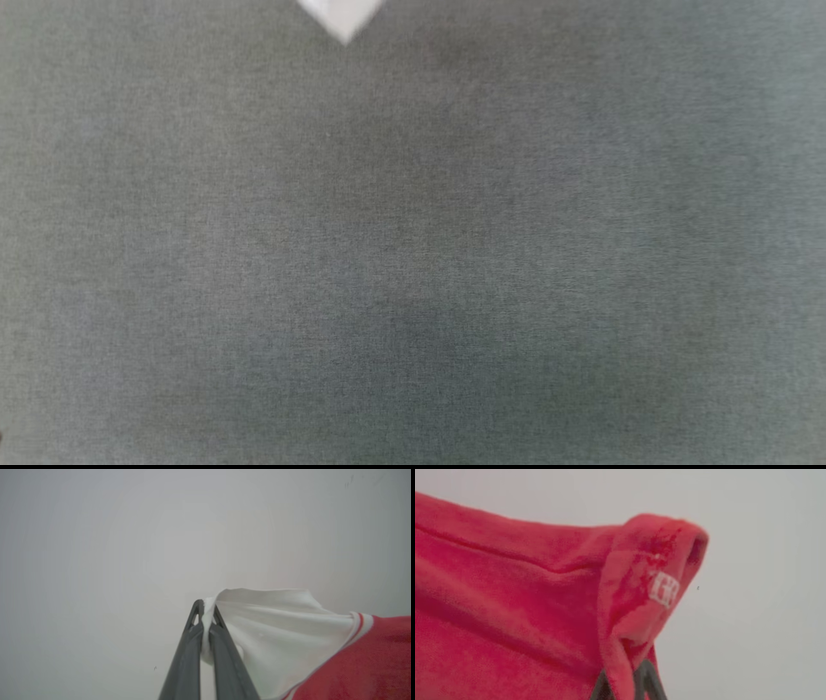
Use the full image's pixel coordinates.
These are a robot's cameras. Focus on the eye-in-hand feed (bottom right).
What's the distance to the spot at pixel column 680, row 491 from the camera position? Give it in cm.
Approximately 30.8 cm

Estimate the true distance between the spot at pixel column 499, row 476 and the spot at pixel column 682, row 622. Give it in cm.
Approximately 21.3 cm

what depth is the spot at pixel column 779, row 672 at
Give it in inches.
Approximately 13.5 in

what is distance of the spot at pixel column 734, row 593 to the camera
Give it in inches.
Approximately 12.8 in

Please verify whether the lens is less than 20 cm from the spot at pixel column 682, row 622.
Nope

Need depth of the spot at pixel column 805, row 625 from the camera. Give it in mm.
Approximately 332 mm

